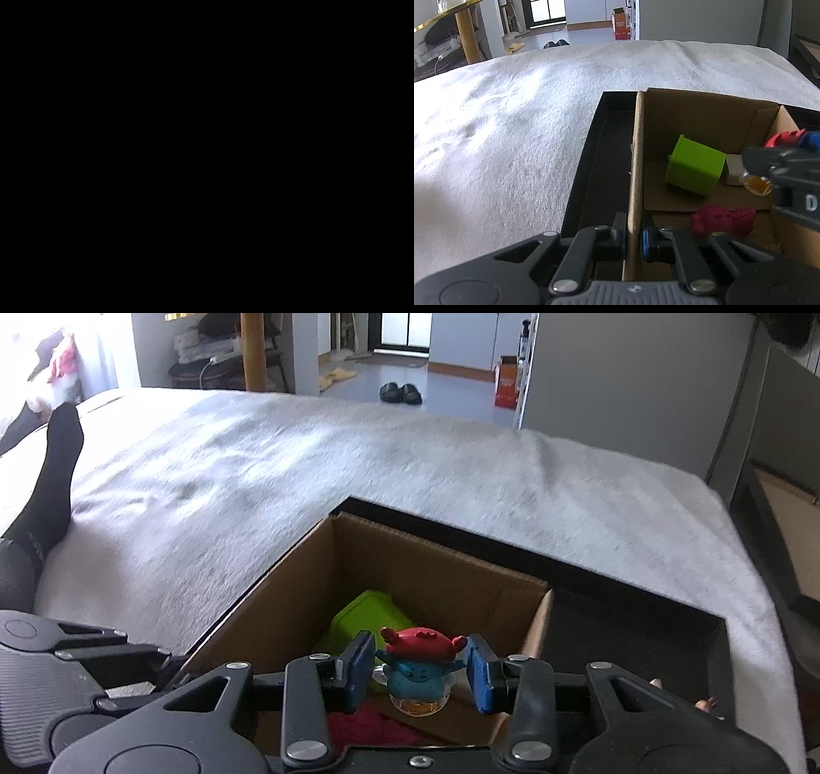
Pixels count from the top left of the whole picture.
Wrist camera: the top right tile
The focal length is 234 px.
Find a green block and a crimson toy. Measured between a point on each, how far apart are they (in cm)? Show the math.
Green block: pixel (695, 167), depth: about 18.8 cm
Crimson toy: pixel (723, 220), depth: about 16.6 cm
Offset in the image plane: about 4.5 cm
Depth offset = 18.8 - 16.6 = 2.2 cm
Straight-line distance = sqrt(offset in the image plane^2 + depth offset^2) = sqrt(4.5^2 + 2.2^2) = 5.0 cm
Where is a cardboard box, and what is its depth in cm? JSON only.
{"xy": [700, 115], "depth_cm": 20.6}
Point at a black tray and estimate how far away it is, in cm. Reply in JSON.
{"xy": [586, 153], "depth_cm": 24.2}
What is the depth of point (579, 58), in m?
0.524
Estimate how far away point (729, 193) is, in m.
0.218
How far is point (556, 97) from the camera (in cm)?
38.7
